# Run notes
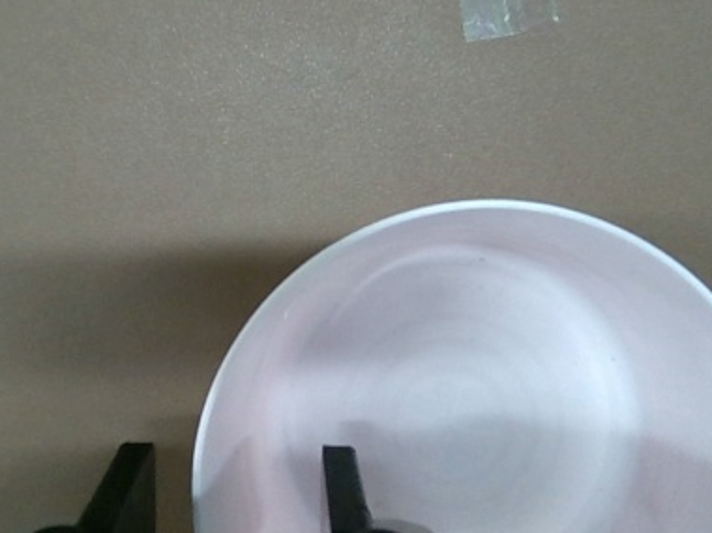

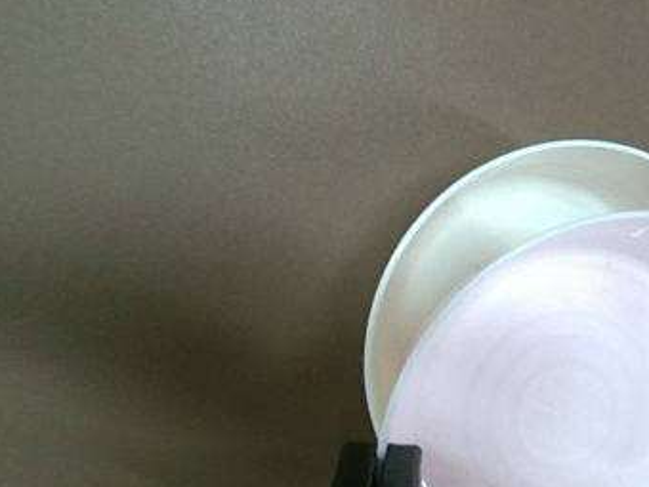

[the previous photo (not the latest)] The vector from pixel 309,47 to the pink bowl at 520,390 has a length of 10.1 centimeters.
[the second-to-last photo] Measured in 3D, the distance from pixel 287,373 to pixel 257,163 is 5.4 centimeters.
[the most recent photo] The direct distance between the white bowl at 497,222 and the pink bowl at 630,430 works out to 7.4 centimeters.
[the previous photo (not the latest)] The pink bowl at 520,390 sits 18.7 centimeters from the camera.
